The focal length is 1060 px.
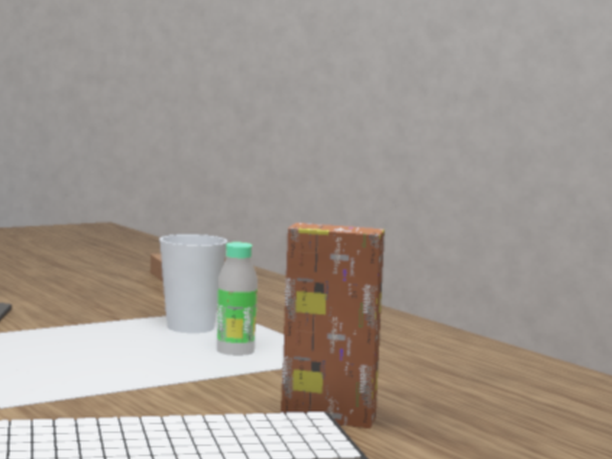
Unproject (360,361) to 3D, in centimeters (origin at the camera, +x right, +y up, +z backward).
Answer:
(5.0, -12.2, -99.8)

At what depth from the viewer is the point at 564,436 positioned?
1.018 metres

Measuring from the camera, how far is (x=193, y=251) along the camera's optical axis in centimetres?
129.1

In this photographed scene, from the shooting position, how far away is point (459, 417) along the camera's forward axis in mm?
1055

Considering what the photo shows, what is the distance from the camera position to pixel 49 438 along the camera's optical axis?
34.70 inches

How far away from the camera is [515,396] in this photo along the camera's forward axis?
1138mm

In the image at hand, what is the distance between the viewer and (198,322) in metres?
1.317

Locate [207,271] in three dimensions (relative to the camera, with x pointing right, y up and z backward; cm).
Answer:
(-12.2, -5.2, -130.4)

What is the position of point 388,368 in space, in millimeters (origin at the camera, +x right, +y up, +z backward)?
(92, -156, -1215)

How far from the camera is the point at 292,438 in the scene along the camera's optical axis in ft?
3.012

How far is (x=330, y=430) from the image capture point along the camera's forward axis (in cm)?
94.2

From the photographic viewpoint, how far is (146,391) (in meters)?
1.078
